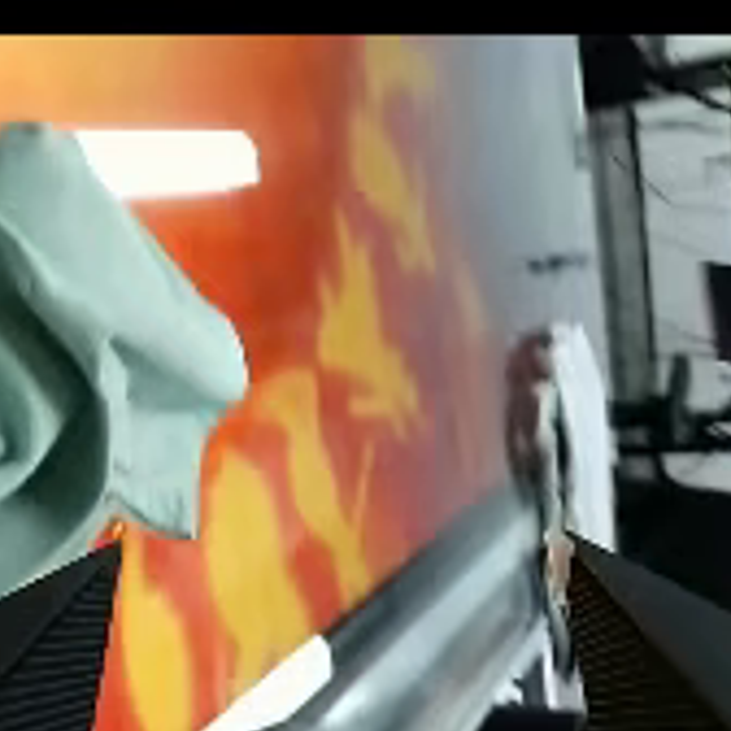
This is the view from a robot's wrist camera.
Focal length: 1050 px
Question: Looking from the camera, how much further away is the surface at column 585, row 367 than the surface at column 363, row 550? Answer in mm.
Answer: 361 mm

Question: how far the surface at column 315, row 280 from the surface at column 367, row 441
Answer in mm.
Answer: 116 mm

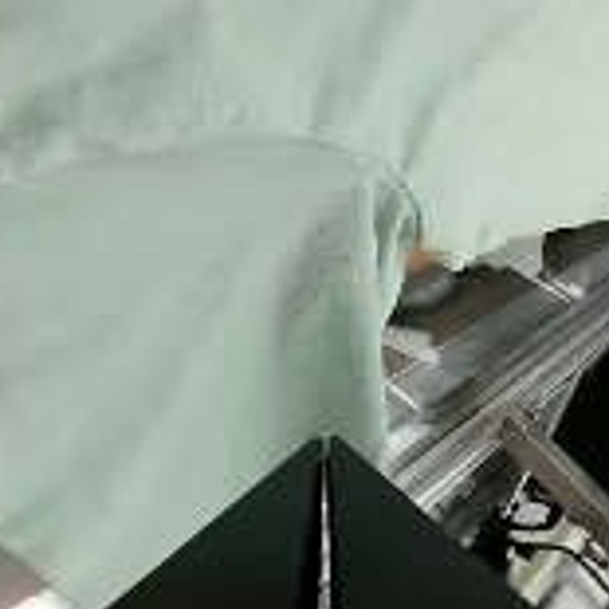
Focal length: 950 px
Question: how far the surface at column 17, row 406 from the surface at column 253, row 457
Answer in mm.
Answer: 128 mm

